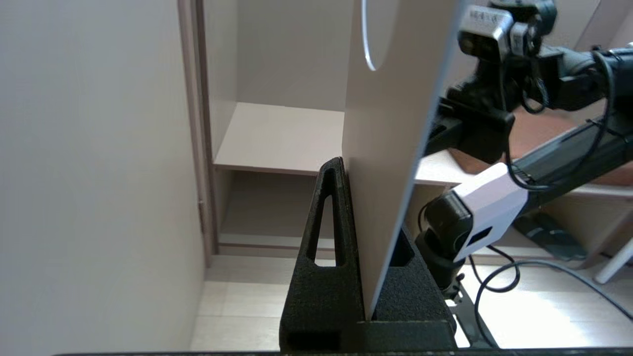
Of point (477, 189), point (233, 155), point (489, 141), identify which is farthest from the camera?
point (233, 155)

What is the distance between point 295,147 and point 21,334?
2.805 ft

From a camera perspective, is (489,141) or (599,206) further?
(599,206)

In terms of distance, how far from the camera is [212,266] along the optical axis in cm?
110.3

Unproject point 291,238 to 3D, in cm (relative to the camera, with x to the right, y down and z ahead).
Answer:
(-10.1, 20.9, 121.1)

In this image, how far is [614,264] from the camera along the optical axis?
123.1 cm

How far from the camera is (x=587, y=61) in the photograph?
1.144ft

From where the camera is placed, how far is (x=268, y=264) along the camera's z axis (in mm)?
1175

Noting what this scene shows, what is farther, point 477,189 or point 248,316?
point 248,316

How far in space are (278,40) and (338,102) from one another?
0.34 meters

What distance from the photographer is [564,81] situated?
0.34 meters

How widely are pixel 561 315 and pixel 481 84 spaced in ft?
4.07

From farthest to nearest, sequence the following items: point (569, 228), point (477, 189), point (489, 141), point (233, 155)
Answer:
point (569, 228) > point (233, 155) > point (477, 189) > point (489, 141)

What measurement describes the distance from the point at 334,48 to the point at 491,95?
0.95 meters

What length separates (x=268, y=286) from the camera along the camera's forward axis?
1.11 meters

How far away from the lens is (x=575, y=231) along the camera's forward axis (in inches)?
52.51

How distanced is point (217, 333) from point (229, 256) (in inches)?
11.24

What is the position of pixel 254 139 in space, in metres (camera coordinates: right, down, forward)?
(-0.212, -0.143, 1.076)

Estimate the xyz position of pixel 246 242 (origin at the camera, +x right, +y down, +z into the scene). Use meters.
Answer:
(-0.257, 0.212, 1.148)

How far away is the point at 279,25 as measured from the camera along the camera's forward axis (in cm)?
111.0

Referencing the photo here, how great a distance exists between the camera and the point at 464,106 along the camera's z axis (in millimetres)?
317

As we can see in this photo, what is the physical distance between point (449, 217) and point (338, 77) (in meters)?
0.91

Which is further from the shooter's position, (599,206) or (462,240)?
(599,206)
